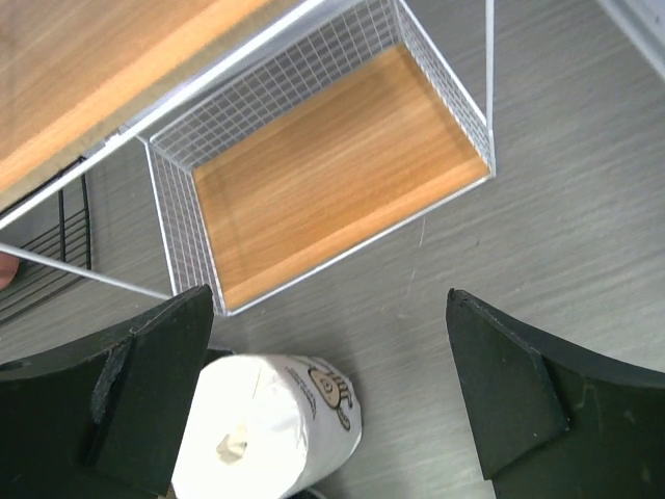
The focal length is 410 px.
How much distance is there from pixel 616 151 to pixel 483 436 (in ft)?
1.082

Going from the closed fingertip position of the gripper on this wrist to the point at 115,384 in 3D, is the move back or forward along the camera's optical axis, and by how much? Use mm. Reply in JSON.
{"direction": "back", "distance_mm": 64}

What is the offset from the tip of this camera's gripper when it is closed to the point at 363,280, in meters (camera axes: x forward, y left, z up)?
(0.237, -0.030, -0.012)

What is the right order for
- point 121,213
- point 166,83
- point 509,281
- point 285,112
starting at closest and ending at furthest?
1. point 166,83
2. point 509,281
3. point 285,112
4. point 121,213

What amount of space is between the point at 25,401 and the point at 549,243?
35.8 cm

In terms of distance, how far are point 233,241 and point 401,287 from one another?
188mm

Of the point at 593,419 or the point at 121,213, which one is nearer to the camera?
the point at 593,419

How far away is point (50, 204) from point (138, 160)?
15.8cm

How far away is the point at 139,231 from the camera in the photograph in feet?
1.686

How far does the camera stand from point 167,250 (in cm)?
37.5

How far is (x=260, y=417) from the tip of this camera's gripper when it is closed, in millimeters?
146

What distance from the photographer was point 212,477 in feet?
0.860

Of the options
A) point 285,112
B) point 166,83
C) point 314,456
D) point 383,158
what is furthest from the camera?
point 285,112

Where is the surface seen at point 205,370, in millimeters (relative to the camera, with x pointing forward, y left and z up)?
(287, 91, -86)

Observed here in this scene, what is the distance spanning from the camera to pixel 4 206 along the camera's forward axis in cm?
20.9

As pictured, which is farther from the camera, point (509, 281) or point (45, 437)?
point (509, 281)

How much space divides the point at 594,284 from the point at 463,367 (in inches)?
9.80

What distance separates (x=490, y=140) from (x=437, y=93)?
116 mm

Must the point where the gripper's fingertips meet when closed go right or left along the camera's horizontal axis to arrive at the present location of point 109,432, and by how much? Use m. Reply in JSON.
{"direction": "left", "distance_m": 0.044}

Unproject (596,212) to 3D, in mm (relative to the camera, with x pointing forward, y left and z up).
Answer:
(331, -216, 30)

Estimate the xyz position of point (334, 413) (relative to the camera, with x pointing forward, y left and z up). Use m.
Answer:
(0.291, 0.000, -0.118)

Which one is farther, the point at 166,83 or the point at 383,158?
the point at 383,158

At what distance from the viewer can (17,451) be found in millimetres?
62

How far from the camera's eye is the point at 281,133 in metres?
0.460

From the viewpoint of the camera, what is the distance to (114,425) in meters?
0.085

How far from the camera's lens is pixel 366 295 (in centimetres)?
38.0

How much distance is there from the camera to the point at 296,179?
1.422 ft
